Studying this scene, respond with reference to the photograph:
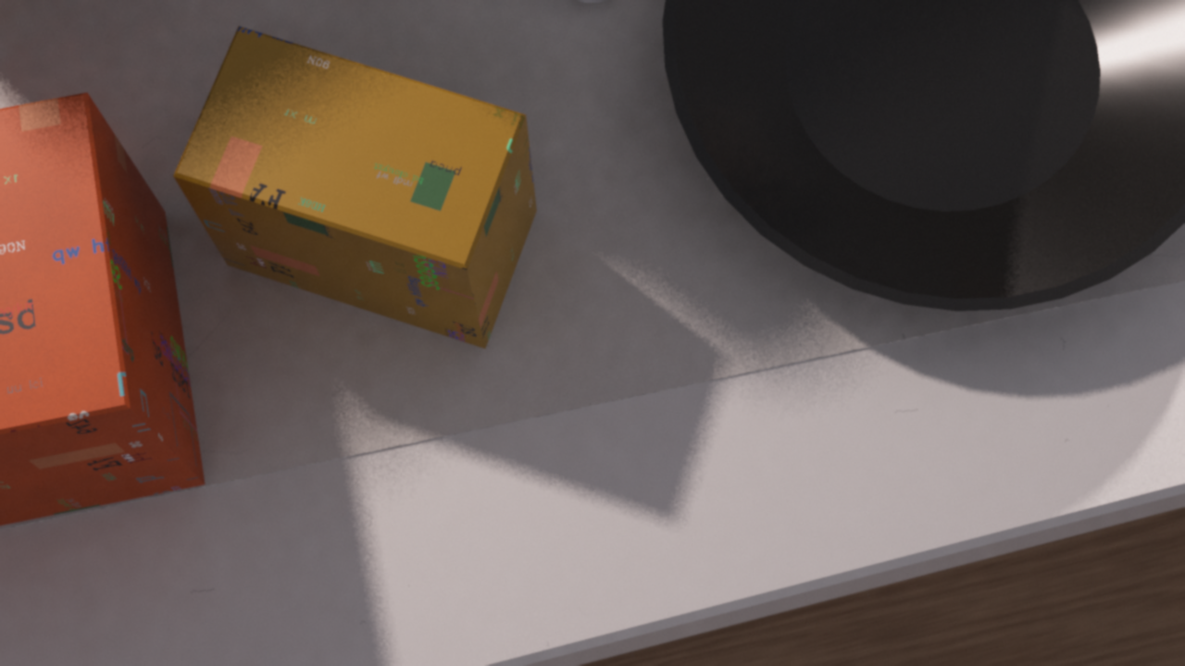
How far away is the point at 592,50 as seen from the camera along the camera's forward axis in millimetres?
465

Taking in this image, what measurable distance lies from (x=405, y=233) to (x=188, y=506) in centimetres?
9.4

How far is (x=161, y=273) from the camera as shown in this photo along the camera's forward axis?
431 millimetres

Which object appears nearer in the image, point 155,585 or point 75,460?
point 75,460

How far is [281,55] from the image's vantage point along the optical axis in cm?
40.0

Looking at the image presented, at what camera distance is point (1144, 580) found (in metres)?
1.189

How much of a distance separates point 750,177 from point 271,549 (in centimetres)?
14.2

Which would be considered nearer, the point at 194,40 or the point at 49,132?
the point at 49,132

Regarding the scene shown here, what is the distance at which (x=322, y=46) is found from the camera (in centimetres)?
46.6

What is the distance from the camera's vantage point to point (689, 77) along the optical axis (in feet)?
1.447

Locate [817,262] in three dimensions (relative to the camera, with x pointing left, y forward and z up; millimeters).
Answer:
(-52, 425, 16)

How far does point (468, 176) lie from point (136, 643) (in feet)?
0.442

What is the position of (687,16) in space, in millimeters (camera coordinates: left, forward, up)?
(-23, 446, 77)

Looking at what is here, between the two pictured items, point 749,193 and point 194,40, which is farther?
point 194,40

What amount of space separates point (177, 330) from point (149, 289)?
1.05 inches

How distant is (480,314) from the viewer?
420mm

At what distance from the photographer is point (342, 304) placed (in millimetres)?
446
